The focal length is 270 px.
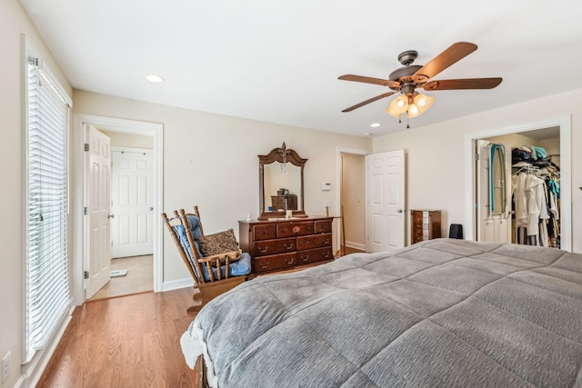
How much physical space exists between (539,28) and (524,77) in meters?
0.97

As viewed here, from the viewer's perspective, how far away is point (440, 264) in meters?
1.57

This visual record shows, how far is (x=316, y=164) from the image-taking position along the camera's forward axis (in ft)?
15.0

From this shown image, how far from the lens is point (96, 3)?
1.60m

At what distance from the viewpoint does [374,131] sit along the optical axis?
188 inches

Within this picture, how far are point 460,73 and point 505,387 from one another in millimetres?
2667

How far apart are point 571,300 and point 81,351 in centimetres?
298

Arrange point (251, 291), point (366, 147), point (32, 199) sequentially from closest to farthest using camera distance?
1. point (251, 291)
2. point (32, 199)
3. point (366, 147)

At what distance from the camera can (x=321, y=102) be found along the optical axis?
3256mm

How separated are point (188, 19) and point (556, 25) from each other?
247 cm

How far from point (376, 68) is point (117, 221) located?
16.4 ft

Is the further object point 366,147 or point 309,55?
point 366,147

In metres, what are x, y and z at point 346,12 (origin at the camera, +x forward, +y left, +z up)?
(1.67, -0.35, 1.15)

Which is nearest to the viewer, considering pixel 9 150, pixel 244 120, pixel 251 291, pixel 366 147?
pixel 251 291

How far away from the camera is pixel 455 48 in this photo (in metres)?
1.56

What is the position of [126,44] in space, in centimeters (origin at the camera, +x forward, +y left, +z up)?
(203, 125, 114)

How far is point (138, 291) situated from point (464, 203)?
461cm

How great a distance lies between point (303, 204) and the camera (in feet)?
14.4

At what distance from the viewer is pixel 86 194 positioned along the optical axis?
2951mm

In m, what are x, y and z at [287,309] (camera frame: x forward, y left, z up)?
(1.04, 0.01, -0.45)

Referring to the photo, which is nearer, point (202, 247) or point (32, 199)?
point (32, 199)

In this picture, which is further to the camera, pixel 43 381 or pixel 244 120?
pixel 244 120

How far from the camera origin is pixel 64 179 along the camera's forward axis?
246 cm
